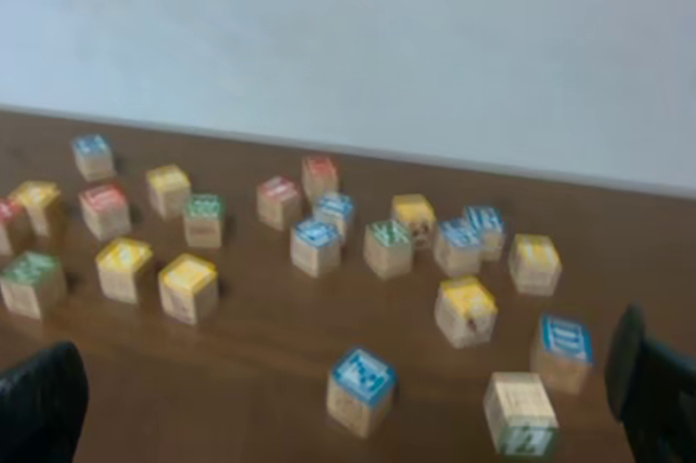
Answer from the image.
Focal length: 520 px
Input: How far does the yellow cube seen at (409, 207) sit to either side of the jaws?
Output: 59 millimeters right.
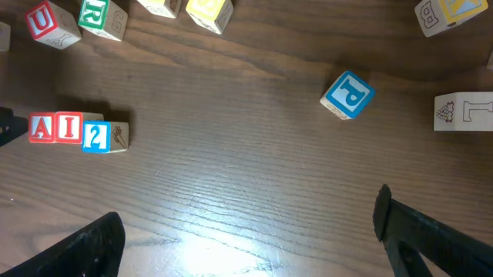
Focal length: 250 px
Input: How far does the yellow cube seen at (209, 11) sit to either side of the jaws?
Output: 31 millimeters left.
